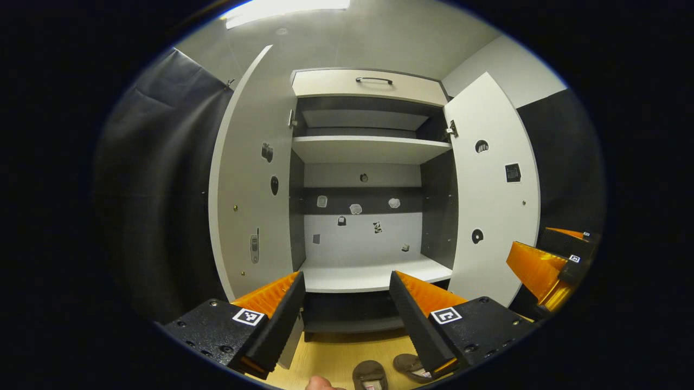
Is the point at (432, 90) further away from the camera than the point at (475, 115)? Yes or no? yes
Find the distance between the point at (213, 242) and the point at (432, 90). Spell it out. twenty-seven inches
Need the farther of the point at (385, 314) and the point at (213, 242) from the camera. the point at (385, 314)
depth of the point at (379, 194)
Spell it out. twenty-seven inches
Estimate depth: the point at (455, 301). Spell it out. three inches
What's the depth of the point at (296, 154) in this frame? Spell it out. twenty-one inches
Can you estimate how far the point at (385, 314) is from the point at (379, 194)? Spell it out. twenty inches
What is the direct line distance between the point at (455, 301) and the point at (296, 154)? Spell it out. twenty-two inches
